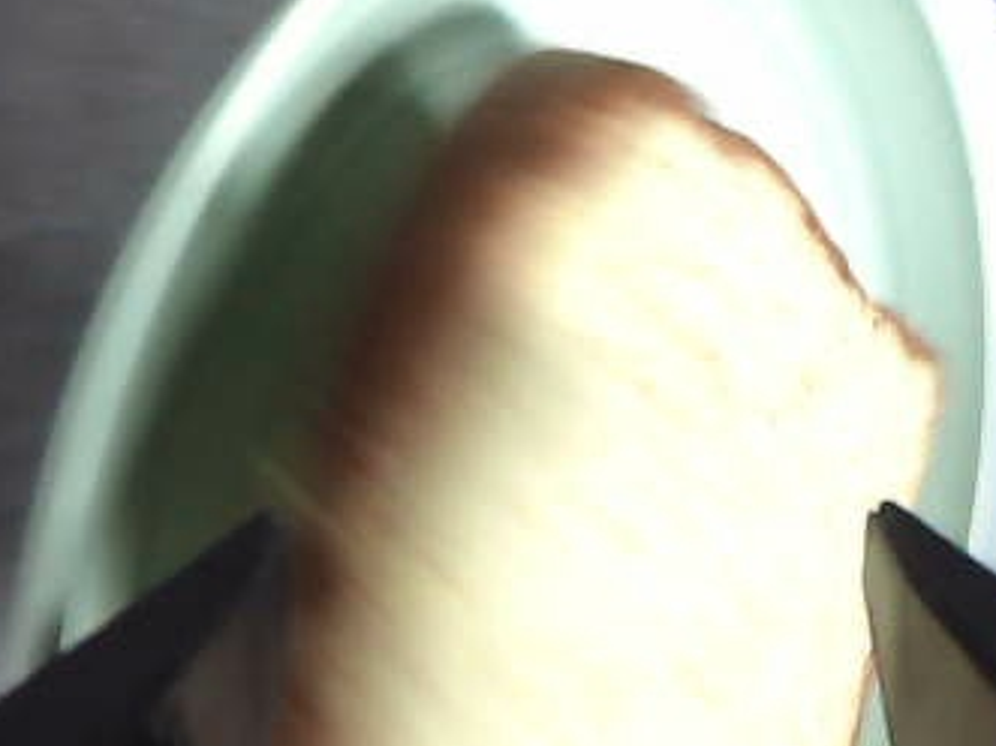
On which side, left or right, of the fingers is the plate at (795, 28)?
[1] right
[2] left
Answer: [1] right
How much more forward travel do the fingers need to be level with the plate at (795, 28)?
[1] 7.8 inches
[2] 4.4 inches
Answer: [2] 4.4 inches
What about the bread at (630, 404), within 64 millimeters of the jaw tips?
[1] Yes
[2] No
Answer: [1] Yes
